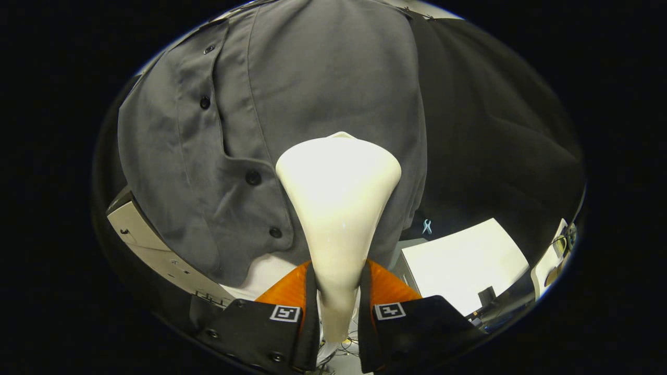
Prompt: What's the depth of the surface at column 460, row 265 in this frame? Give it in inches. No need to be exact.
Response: Looks like 18 inches.

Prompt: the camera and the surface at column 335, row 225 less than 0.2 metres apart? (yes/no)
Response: Yes

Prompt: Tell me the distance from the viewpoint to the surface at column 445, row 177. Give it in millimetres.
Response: The depth is 921 millimetres.

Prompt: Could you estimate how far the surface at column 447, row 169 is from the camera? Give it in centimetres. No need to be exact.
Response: 89 centimetres, roughly.

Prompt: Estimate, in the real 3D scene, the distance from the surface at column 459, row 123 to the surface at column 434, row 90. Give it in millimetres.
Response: I get 266 millimetres.

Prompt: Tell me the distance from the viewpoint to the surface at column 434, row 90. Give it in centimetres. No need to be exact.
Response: 66 centimetres.

